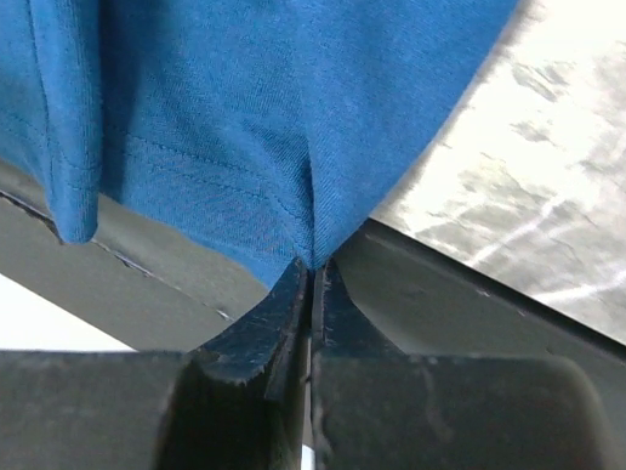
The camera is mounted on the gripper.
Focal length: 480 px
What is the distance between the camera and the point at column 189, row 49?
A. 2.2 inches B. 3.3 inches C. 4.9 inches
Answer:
C
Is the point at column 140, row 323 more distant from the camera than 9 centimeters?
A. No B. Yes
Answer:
B
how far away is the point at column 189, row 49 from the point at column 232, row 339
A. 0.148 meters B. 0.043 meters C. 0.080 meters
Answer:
C
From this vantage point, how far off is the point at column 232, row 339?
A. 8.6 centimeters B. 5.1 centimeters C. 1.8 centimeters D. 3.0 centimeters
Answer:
A
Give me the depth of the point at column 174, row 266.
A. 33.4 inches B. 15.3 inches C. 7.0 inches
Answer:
C
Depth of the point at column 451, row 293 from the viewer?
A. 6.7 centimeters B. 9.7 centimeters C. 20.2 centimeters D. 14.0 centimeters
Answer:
D
